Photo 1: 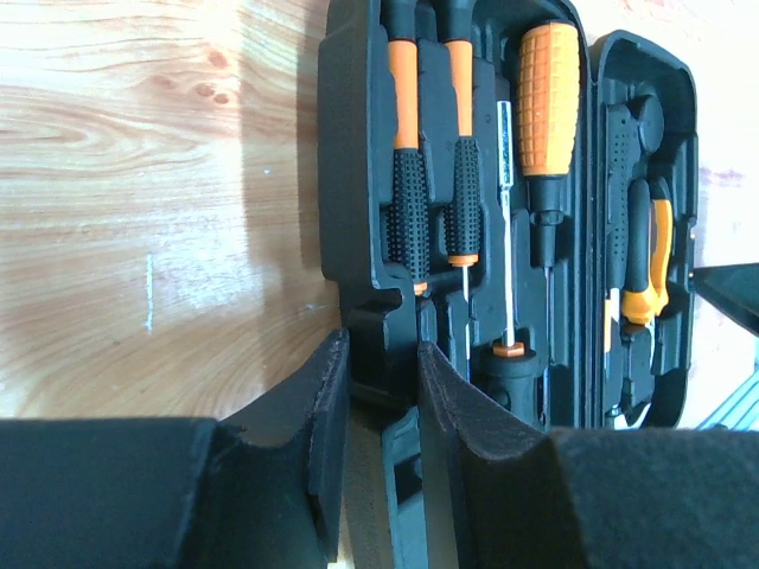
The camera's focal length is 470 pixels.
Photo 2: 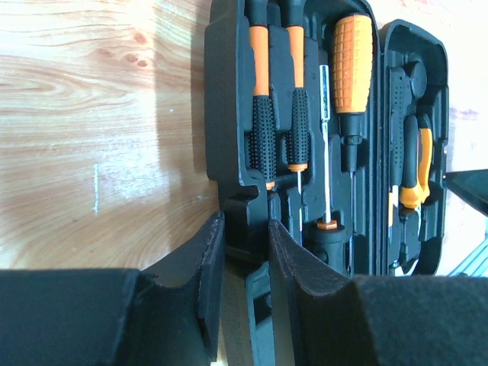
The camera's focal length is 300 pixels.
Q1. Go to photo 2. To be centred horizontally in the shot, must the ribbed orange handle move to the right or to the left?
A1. left

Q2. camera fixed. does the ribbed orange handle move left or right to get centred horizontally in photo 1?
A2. left

